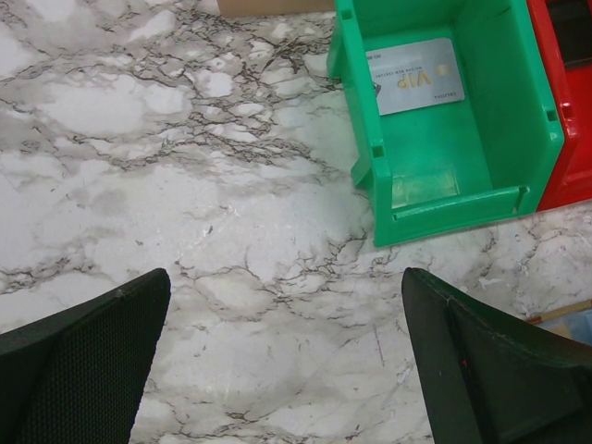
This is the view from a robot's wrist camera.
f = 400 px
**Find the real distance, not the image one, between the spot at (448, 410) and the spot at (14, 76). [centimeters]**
38.4 cm

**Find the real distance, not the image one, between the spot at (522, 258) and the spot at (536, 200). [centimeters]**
6.0 cm

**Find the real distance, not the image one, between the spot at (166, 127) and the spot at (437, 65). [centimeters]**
22.2 cm

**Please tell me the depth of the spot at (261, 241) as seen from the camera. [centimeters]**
31.1 cm

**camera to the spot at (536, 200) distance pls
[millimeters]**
272 mm

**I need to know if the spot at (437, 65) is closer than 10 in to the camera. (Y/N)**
N

